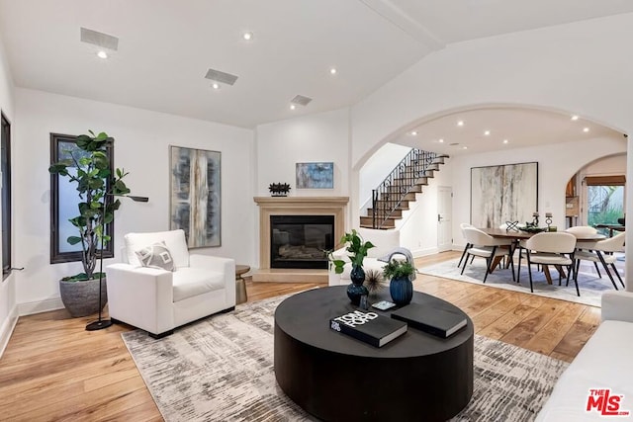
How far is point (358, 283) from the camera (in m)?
2.439
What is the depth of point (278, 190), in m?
5.465
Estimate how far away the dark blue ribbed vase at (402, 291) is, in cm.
234.8
